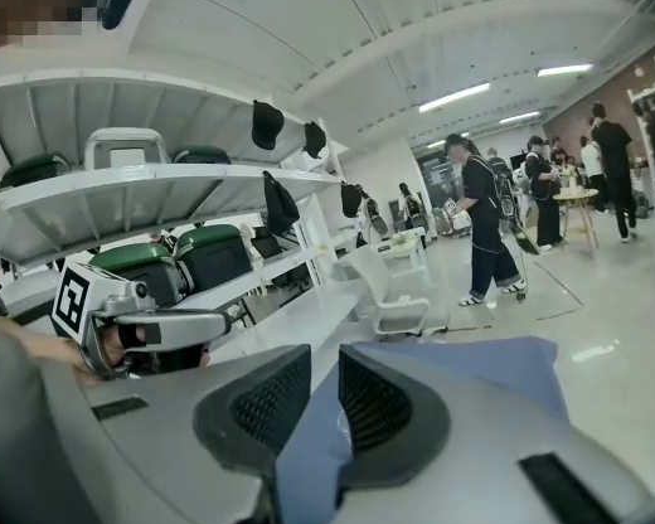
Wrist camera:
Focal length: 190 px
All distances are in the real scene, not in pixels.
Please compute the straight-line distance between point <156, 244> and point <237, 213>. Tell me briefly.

Roughly 2.7 ft in a straight line.

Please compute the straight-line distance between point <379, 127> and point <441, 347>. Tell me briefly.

Roughly 13.7 ft in a straight line.

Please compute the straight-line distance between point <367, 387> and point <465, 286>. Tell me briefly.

Roughly 8.1 ft in a straight line.

